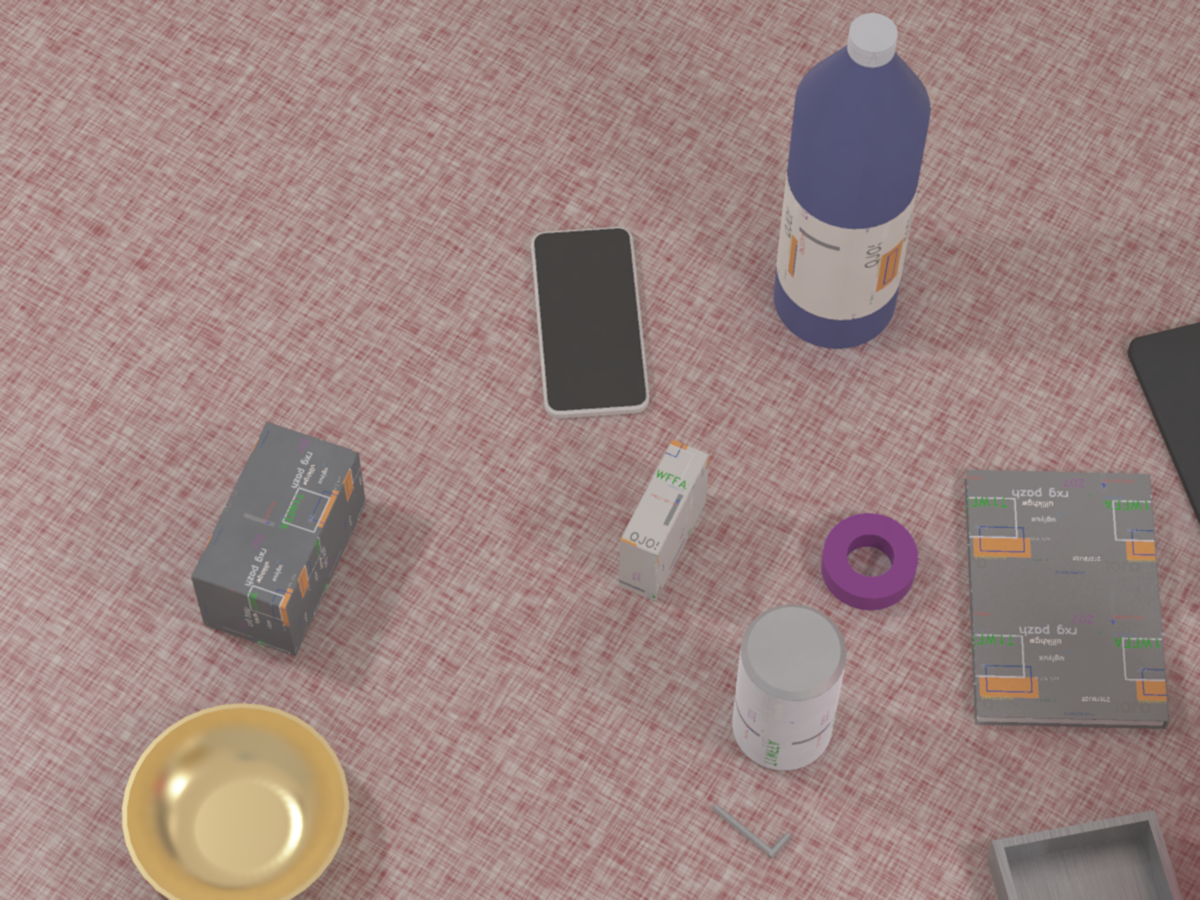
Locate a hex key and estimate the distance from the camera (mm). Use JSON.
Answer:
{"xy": [752, 836], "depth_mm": 1861}

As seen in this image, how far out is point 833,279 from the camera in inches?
77.28

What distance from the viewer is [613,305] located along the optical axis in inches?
80.67

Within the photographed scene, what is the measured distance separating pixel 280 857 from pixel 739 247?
56.0 cm

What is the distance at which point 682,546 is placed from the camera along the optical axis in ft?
6.44

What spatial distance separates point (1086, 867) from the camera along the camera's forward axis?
6.083ft

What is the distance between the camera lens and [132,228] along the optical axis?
6.850ft

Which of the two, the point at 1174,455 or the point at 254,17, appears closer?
the point at 1174,455

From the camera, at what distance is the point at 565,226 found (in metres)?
2.09

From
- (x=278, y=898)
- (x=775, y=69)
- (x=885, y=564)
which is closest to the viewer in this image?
(x=278, y=898)

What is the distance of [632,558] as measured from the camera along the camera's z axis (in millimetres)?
1906

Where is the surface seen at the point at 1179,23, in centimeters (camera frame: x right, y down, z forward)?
(43.9, -32.3, 218.2)

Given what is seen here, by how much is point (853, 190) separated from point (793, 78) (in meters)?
0.31

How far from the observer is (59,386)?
2024 millimetres

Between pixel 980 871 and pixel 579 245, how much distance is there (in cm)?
53.8

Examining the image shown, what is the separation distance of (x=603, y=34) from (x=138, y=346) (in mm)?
429

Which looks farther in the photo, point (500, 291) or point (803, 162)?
point (500, 291)

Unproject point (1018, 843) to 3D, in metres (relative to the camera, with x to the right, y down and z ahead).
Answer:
(0.266, 0.250, 1.833)
